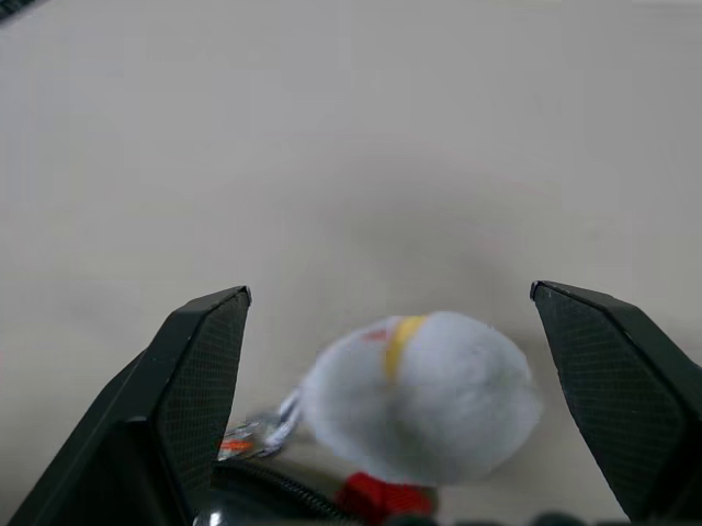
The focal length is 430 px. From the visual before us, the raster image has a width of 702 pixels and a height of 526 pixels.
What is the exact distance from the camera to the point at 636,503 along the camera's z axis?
0.067m

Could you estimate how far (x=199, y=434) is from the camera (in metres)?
0.070

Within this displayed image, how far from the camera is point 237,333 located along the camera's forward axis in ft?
0.316

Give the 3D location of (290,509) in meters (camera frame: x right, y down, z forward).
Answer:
(-0.017, 0.073, 0.127)

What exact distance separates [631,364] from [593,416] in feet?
0.053

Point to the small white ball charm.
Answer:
(422, 395)

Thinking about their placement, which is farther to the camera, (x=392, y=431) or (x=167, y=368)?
(x=392, y=431)

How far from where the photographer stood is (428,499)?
11.8 cm

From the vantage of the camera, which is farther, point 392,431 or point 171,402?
point 392,431

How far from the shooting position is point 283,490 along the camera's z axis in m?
0.130

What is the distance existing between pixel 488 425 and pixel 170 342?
0.273 feet

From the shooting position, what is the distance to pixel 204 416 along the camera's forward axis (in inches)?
2.84

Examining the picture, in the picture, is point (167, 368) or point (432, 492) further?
point (432, 492)

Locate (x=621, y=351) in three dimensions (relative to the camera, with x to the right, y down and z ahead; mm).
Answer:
(45, 15, 71)

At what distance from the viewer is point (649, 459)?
6.4 centimetres

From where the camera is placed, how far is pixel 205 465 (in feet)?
0.236

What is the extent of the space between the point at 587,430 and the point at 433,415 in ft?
0.135
